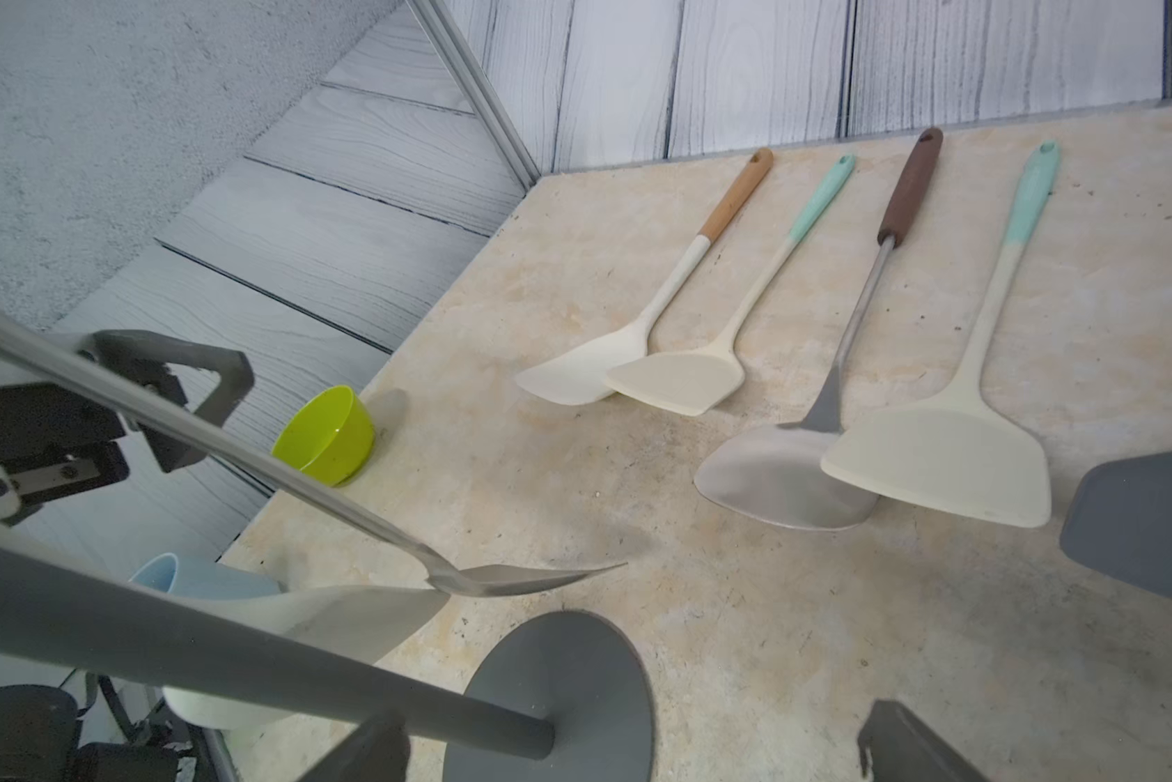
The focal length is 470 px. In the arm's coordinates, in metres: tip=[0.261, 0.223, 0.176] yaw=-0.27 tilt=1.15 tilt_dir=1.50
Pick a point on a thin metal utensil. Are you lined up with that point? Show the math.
Thin metal utensil: pixel (764, 477)
Going straight down, the gripper lands at: (788, 776)
Error right in the image ≈ 0.015 m (measured parallel to the ground, though from here the point appears left of the landing spot)
Error up in the image ≈ 0.130 m
Image right, in the arm's axes = (cos(yaw), sin(yaw)) = (cos(-0.27), sin(-0.27)) = (0.964, -0.267)
Image up, in the arm's axes = (-sin(yaw), cos(yaw)) = (0.267, 0.964)
Move = error right × image right + error up × image up = 0.015 × (0.964, -0.267) + 0.130 × (0.267, 0.964) = (0.049, 0.121) m
Goal = tip + move = (0.261, 0.223) + (0.049, 0.121) = (0.310, 0.344) m
Length of the move = √(0.049² + 0.121²) = 0.131 m
Lined up (within 0.02 m)? 0.131 ≥ 0.02, so no
